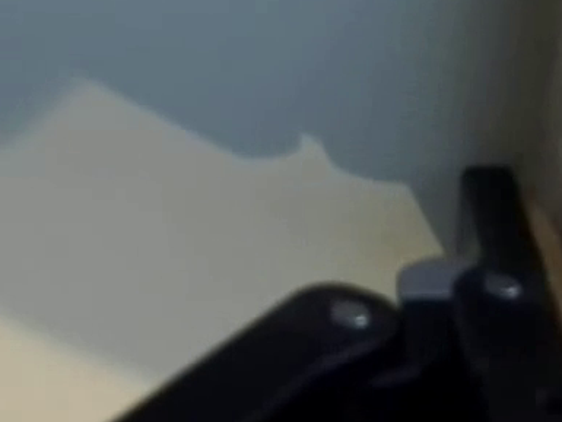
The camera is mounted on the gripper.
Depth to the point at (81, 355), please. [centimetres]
19.8 cm.
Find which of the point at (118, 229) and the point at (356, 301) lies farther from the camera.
The point at (118, 229).
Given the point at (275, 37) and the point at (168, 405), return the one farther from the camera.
The point at (275, 37).
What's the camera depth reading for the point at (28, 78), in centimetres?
17.6 cm.
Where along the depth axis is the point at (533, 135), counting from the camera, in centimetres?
16.2 cm.
